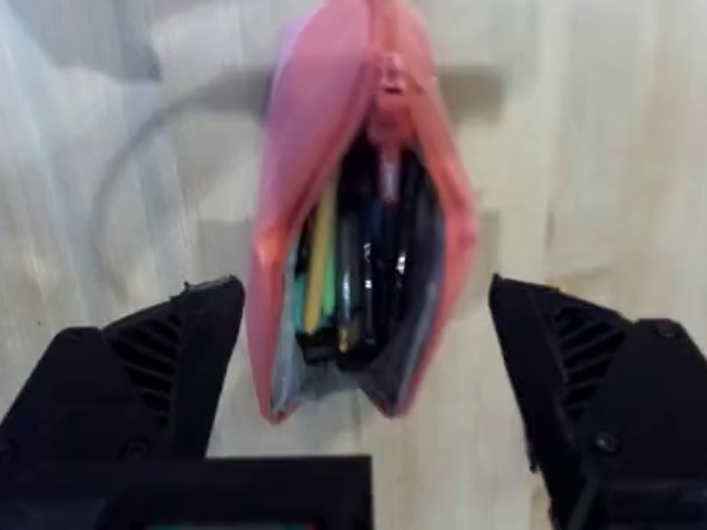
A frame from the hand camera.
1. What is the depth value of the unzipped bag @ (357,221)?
30.0 centimeters or so.
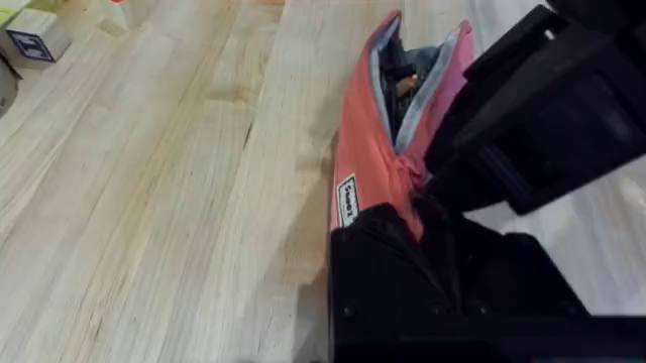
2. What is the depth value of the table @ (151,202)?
27.1 centimeters or so.
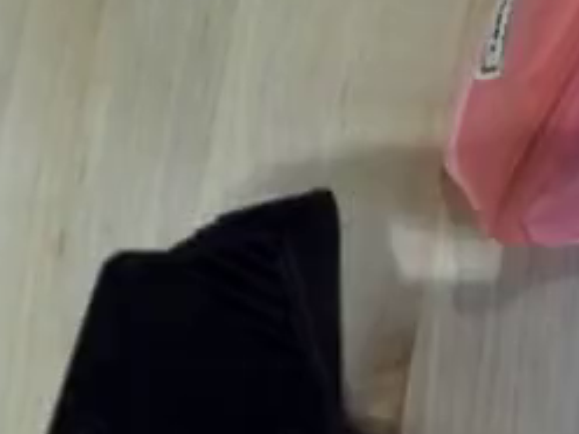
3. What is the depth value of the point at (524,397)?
30.2 centimeters or so.
